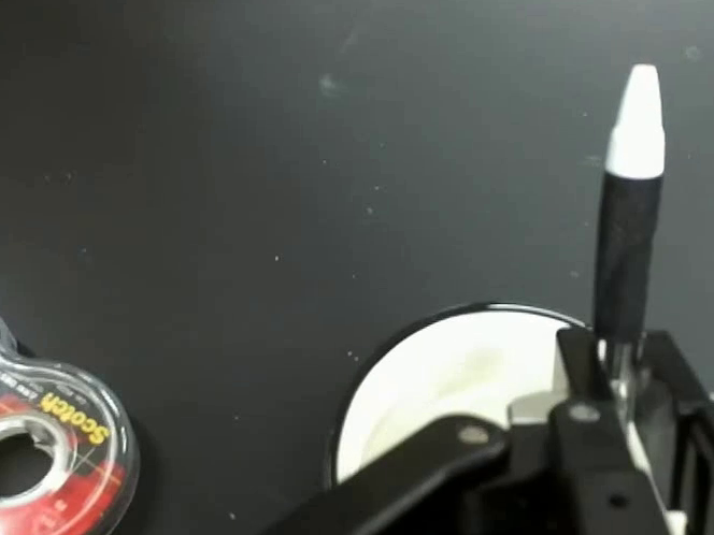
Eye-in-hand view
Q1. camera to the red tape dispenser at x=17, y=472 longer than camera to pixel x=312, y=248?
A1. nope

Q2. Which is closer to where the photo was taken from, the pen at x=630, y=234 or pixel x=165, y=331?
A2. the pen at x=630, y=234

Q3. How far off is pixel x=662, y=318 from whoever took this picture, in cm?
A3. 32.1cm

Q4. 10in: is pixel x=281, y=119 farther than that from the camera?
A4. yep

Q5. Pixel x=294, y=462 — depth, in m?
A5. 0.269m

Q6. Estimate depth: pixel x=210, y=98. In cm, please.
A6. 35.5cm

